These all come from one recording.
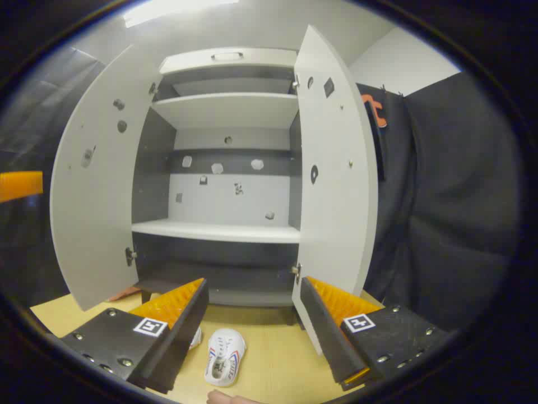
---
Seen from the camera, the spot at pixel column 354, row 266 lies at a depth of 188 millimetres.
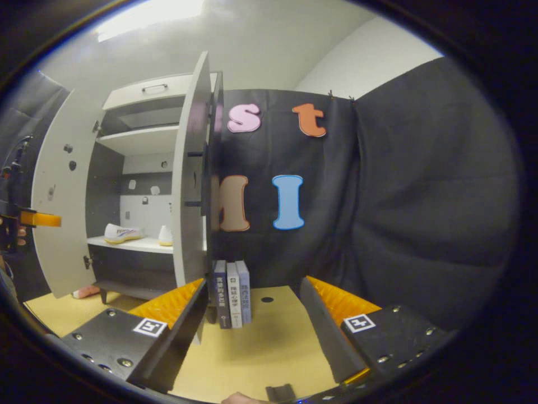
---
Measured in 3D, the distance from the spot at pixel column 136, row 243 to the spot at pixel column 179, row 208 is 426 millimetres.
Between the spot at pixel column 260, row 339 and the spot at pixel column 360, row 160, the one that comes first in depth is the spot at pixel column 260, row 339.
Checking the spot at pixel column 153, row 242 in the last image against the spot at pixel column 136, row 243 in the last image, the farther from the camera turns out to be the spot at pixel column 153, row 242 in the last image.
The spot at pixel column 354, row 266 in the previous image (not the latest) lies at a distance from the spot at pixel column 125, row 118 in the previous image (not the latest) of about 580 millimetres.
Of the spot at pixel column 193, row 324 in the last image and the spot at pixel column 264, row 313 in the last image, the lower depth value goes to the spot at pixel column 193, row 324 in the last image.
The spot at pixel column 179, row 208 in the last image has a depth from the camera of 250 millimetres.
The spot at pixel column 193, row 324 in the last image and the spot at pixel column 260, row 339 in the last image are 568 millimetres apart.
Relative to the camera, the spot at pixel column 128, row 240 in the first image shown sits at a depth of 367 millimetres.
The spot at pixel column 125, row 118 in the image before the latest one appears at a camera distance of 297 millimetres.
